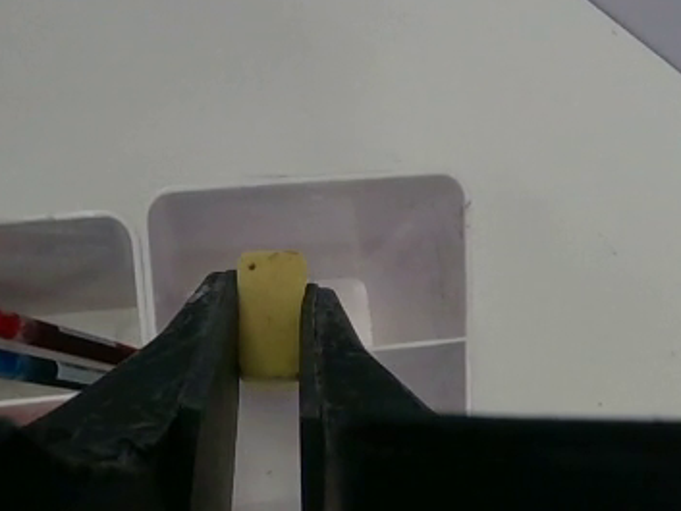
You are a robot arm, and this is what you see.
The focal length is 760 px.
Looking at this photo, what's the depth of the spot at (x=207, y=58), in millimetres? 367 millimetres.
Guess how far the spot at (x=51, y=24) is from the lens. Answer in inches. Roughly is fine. 14 inches.
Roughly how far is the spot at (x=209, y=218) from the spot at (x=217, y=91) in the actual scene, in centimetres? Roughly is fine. 16 centimetres.
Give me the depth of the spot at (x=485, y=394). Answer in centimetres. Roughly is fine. 35 centimetres.
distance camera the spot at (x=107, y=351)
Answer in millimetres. 285 millimetres.
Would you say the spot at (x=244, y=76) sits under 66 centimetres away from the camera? Yes.
